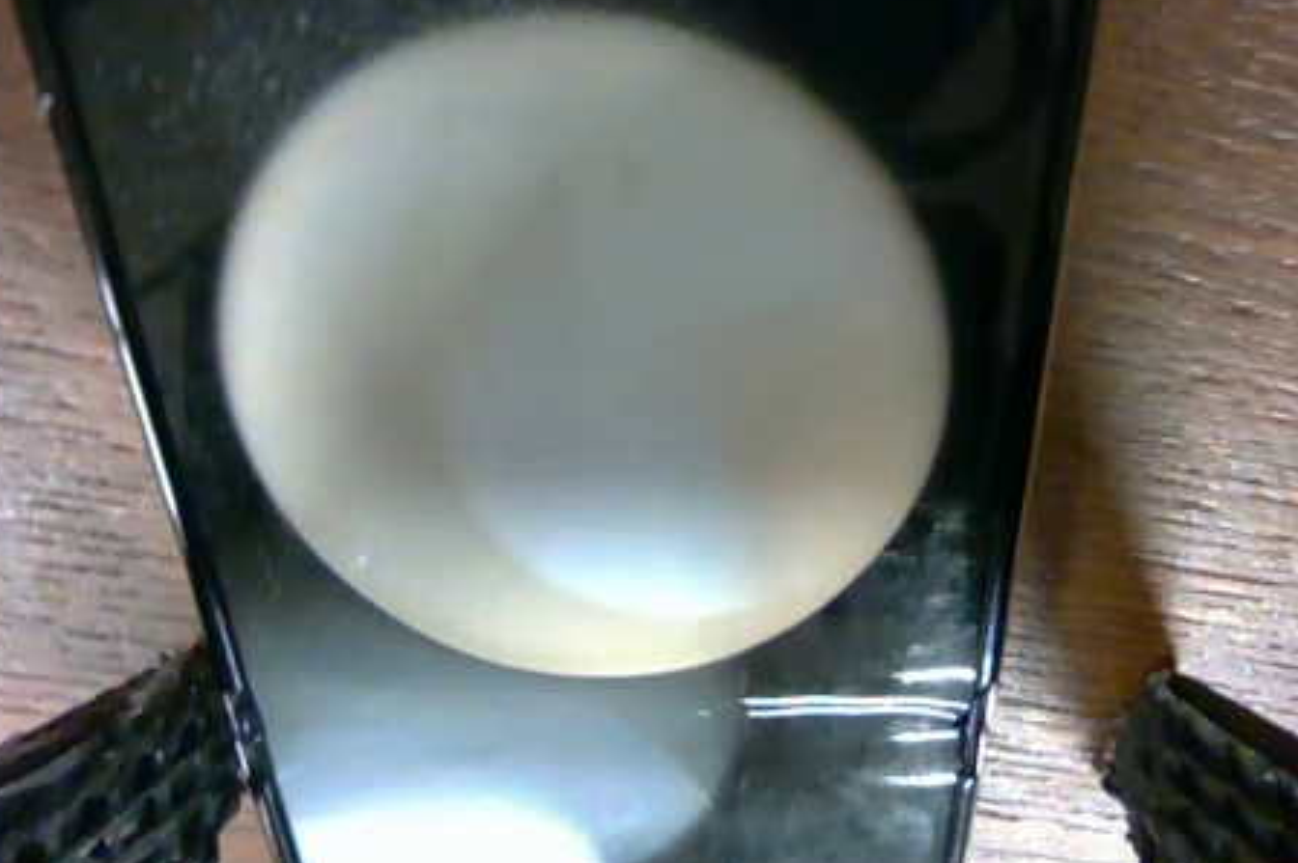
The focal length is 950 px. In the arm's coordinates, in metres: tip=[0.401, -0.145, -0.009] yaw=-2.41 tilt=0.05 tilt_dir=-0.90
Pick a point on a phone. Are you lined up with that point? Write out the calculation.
Phone: at (751, 777)
Going straight down, the gripper lands at: (690, 716)
Error right in the image ≈ 0.007 m
Error up in the image ≈ -0.005 m
Image right, in the arm's axes = (cos(yaw), sin(yaw)) = (cos(-2.41), sin(-2.41)) = (-0.744, -0.668)
Image up, in the arm's axes = (-sin(yaw), cos(yaw)) = (0.668, -0.744)
Move = error right × image right + error up × image up = 0.007 × (-0.744, -0.668) + (-0.005) × (0.668, -0.744) = (-0.009, -0.001) m
Goal = tip + move = (0.401, -0.145) + (-0.009, -0.001) = (0.392, -0.146) m
Length of the move = √((-0.009)² + (-0.001)²) = 0.009 m
Lined up (within 0.02 m)? 0.009 < 0.02, so yes
